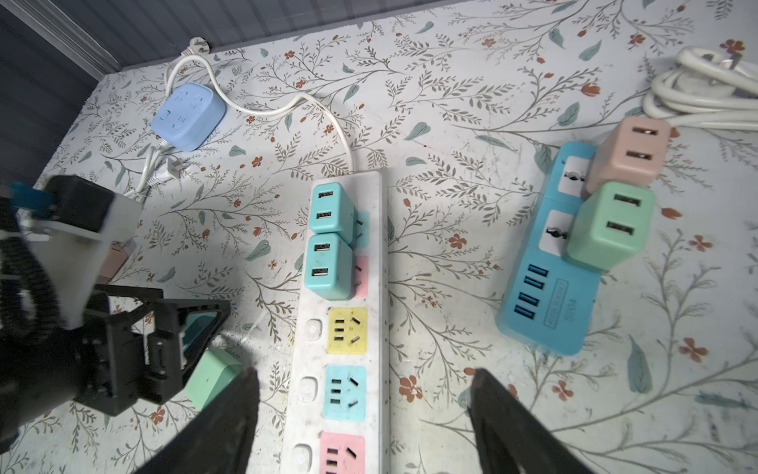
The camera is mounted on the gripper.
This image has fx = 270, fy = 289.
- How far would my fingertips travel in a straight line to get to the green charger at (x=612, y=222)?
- The fingertips are 16.6 cm from the green charger at (x=612, y=222).
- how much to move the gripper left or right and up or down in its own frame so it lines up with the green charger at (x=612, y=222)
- The alignment correction needed for the green charger at (x=612, y=222) in the end effector's frame is 14.6 cm right and 2.2 cm up.
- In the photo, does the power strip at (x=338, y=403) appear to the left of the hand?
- Yes
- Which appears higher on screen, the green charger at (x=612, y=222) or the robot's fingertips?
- The green charger at (x=612, y=222) is higher in the image.
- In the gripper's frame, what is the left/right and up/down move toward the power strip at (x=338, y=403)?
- The alignment correction needed for the power strip at (x=338, y=403) in the gripper's own frame is 1.9 cm left and 11.3 cm down.
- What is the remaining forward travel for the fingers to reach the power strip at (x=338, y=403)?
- 6.4 cm along the approach axis.
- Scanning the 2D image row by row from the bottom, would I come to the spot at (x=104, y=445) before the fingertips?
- Yes.
